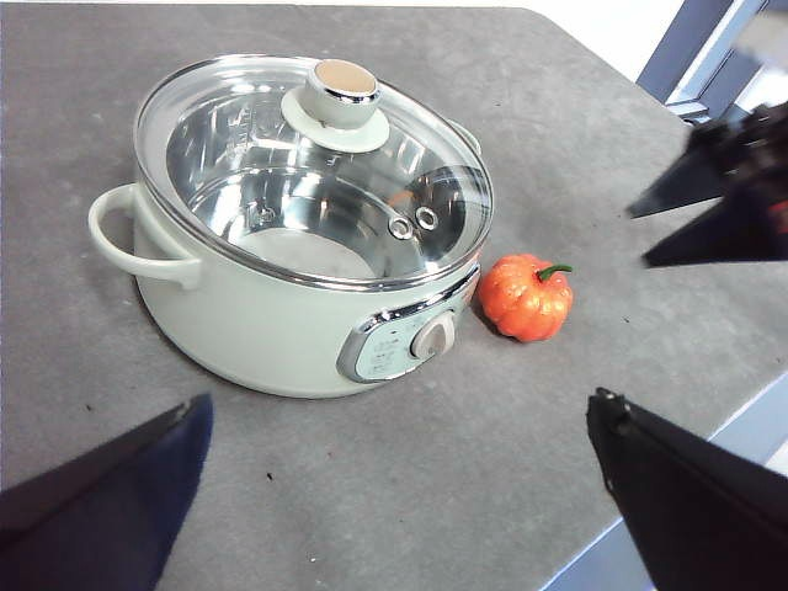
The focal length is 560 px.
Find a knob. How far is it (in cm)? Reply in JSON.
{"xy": [434, 339], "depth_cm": 36.5}
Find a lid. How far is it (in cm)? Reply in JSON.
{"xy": [346, 203], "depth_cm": 49.5}
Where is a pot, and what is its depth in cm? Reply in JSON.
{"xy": [310, 209], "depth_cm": 50.1}
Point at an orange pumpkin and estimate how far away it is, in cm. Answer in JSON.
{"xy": [523, 292], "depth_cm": 48.1}
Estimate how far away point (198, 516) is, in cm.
33.6
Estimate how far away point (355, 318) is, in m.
0.325
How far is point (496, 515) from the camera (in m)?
0.393
